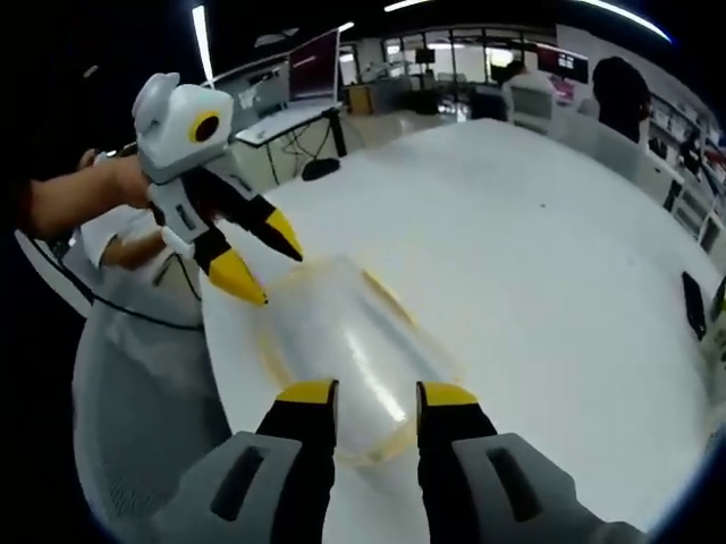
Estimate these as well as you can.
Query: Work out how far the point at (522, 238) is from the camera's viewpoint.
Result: 30.9 centimeters.
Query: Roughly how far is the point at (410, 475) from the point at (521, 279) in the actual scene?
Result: 25.3 centimeters.
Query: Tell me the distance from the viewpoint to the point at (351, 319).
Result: 26.7 centimeters.
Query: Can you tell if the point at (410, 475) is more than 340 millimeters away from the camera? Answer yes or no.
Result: No.
